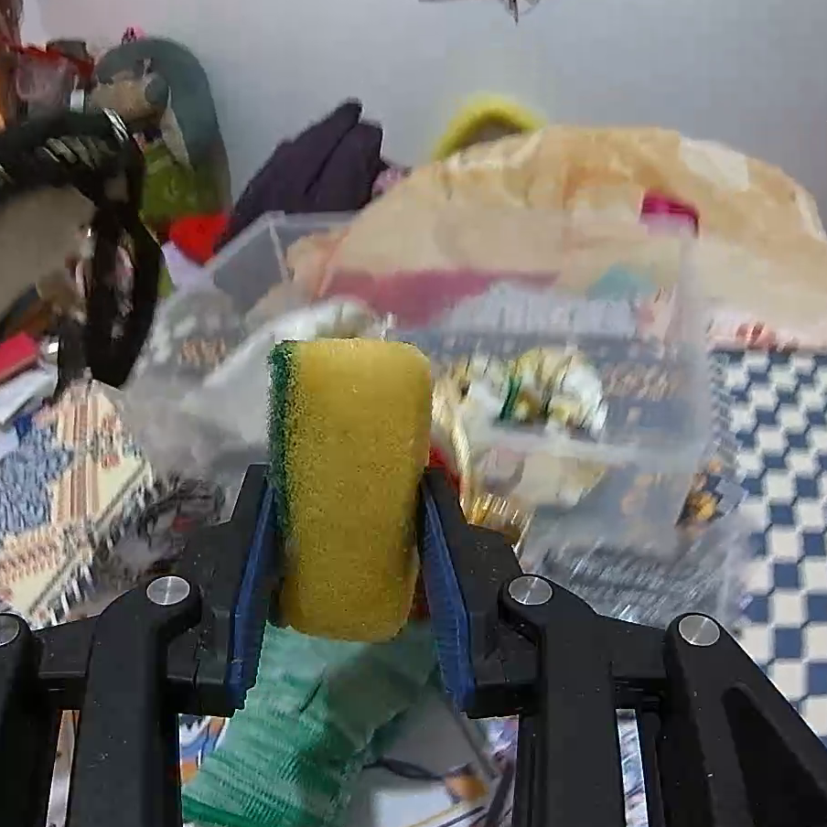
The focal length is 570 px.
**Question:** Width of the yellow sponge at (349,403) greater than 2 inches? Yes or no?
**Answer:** No

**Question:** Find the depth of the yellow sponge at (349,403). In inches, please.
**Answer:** 4

